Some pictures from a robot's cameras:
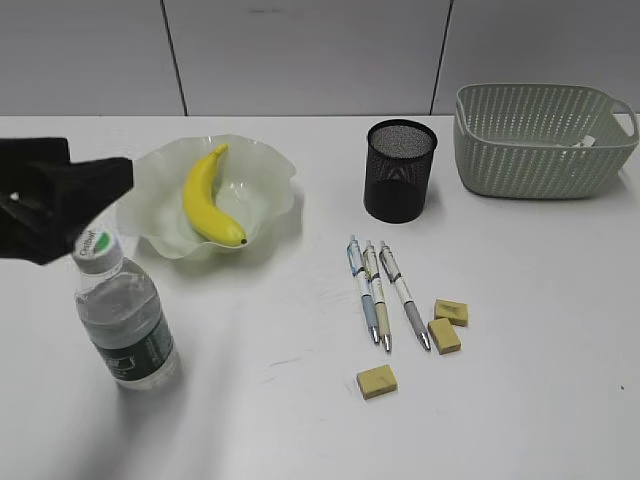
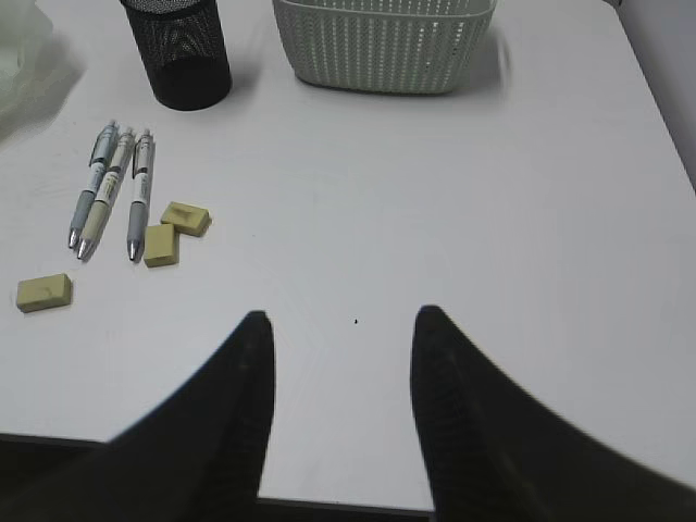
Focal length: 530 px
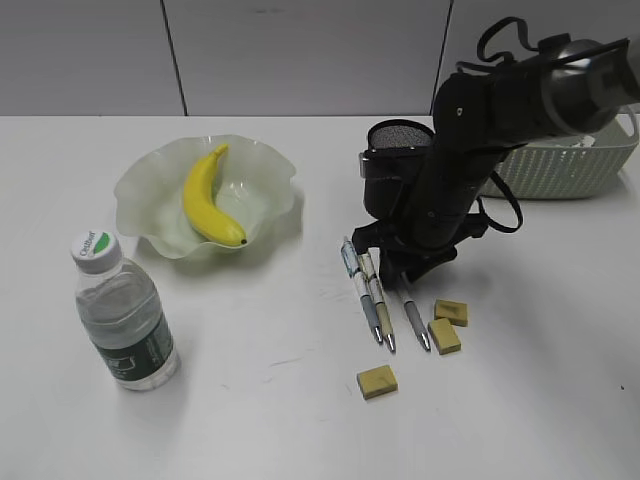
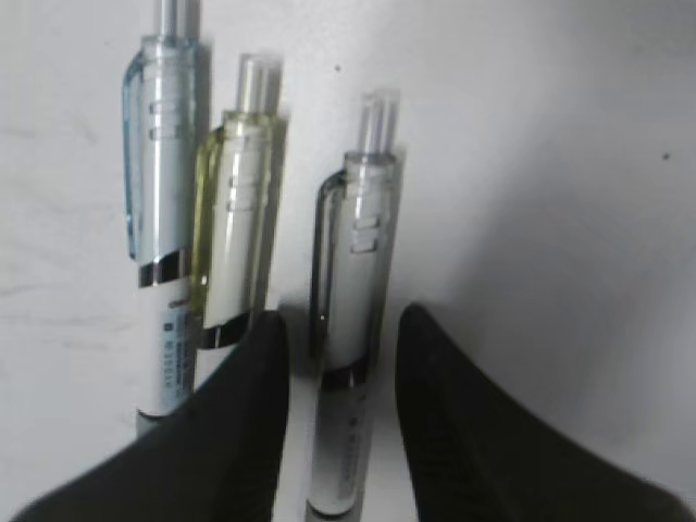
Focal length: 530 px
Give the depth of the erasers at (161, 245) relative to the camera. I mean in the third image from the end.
0.382m
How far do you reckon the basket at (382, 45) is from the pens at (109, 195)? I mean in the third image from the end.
0.254m
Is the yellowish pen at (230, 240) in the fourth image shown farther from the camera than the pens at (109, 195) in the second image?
no
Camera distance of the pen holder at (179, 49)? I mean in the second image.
0.449m
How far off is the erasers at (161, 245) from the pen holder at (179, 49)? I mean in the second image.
0.176m
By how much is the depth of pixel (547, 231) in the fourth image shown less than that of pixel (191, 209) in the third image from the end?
0.308m
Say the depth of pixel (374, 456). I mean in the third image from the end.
0.305m
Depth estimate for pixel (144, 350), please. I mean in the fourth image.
0.108m
